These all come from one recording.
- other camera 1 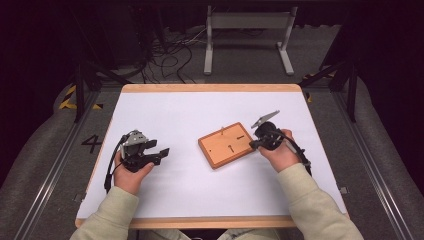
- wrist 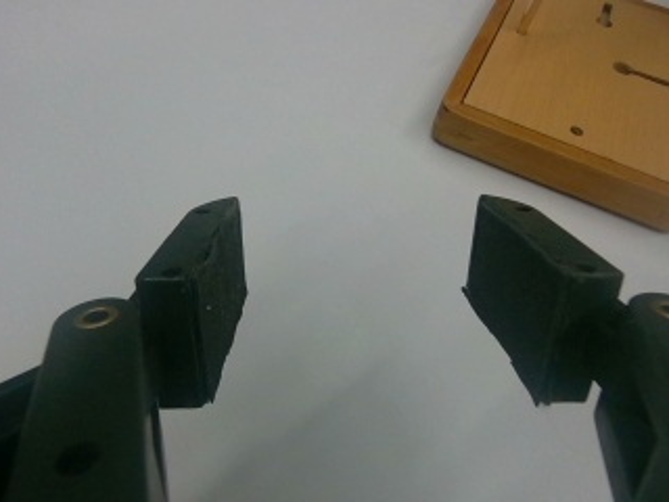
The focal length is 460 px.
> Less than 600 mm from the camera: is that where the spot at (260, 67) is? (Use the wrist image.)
Yes.
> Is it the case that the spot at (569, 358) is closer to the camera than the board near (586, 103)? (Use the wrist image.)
Yes.
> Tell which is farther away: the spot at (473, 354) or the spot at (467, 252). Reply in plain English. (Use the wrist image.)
The spot at (467, 252), I'd say.
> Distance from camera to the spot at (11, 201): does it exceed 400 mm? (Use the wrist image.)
No.
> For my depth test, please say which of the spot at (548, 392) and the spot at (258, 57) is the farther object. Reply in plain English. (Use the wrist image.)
Farther: the spot at (258, 57)
